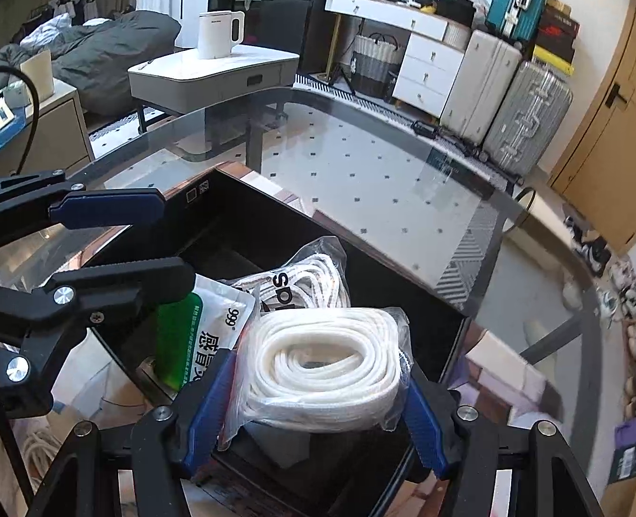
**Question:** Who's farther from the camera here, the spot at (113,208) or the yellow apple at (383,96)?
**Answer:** Yellow apple not visible.

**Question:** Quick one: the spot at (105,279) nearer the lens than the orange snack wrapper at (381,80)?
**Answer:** Not visible.

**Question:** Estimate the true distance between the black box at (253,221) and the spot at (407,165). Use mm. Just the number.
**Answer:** 293

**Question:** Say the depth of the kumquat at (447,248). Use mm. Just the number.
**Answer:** Can't see any kumquat.

